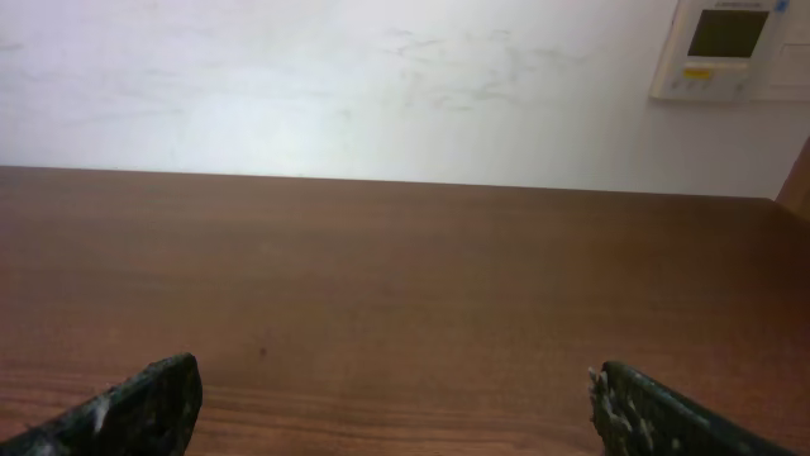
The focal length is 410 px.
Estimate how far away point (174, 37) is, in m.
0.54
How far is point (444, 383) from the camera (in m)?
0.30
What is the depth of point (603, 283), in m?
0.42
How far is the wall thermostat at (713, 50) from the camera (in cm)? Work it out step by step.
Real size ≈ 13.3 cm
Edge pixels: (663, 50), (772, 50)
Size in pixels = 772 - 663 = 109 px
Distance from the camera = focal length × real size / size in pixels = 410 × 13.3 / 109 = 50.0 cm
